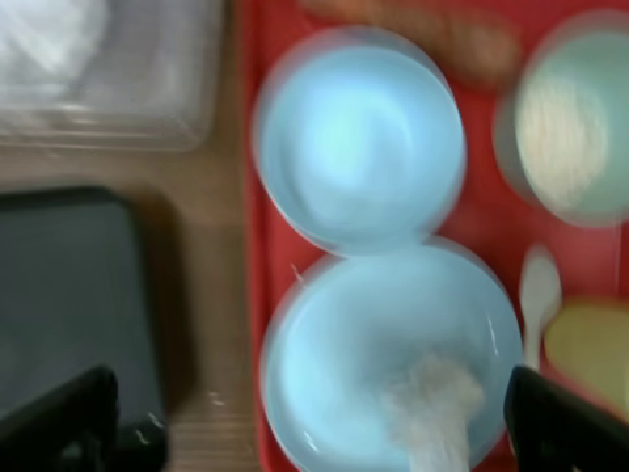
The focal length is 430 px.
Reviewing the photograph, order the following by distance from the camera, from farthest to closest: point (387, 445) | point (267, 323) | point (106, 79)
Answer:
1. point (387, 445)
2. point (267, 323)
3. point (106, 79)

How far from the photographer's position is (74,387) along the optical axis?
80 mm

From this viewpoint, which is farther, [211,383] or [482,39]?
[211,383]

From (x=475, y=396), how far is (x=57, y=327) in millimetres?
295

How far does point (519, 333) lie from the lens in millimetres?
306

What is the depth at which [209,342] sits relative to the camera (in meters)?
0.289

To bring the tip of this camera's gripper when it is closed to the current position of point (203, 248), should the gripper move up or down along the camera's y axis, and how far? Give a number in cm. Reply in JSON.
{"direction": "up", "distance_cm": 2.6}

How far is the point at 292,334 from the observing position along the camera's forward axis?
292 millimetres

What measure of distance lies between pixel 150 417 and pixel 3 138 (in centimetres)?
19.8

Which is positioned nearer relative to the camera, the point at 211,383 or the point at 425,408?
the point at 211,383

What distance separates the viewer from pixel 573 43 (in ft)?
0.845

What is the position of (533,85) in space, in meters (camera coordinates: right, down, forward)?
(0.152, -0.104, 0.292)

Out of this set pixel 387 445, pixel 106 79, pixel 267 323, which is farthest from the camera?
pixel 387 445

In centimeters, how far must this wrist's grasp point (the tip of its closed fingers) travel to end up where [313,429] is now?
23.3

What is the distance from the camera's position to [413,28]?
260 millimetres

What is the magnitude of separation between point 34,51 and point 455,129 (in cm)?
24.7

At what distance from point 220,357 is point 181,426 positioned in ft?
0.183

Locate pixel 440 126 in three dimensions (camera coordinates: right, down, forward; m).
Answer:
(0.077, -0.067, 0.258)

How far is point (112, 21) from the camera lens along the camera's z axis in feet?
0.810

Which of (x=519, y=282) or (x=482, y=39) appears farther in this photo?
(x=519, y=282)

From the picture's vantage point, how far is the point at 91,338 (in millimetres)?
271

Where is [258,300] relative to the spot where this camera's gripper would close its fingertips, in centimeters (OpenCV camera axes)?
(-3.6, 0.9, 18.9)

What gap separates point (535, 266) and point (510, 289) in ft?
0.081

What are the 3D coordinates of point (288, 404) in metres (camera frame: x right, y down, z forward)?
(-0.018, 0.118, 0.296)

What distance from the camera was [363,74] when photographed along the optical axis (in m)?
0.257

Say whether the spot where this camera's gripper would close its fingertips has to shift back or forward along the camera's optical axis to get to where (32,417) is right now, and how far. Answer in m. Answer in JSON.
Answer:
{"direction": "back", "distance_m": 0.027}

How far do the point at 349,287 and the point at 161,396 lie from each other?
0.478ft
